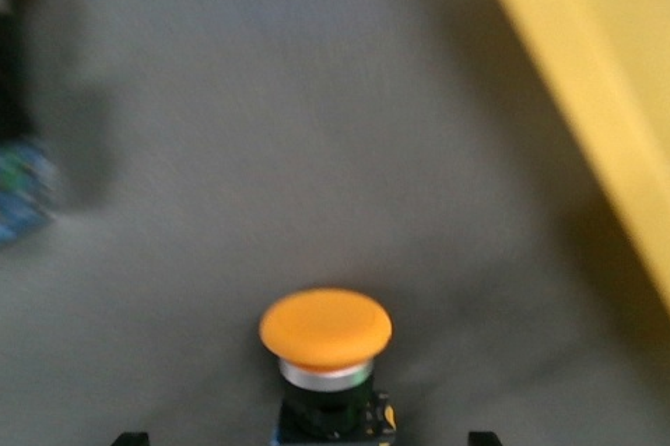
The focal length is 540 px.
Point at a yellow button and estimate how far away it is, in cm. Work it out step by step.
Position in the image: (322, 329)
Edges: (262, 337), (391, 321)
Size in pixels = sqrt((391 - 262)**2 + (337 - 321)**2) = 130 px
Real size ~ 4.0 cm
Distance = focal length * real size / size in pixels = 540 * 4.0 / 130 = 16.6 cm
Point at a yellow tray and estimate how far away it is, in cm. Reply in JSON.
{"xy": [645, 21], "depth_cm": 15.6}
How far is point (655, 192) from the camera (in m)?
0.141
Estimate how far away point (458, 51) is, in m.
0.159
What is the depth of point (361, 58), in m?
0.159
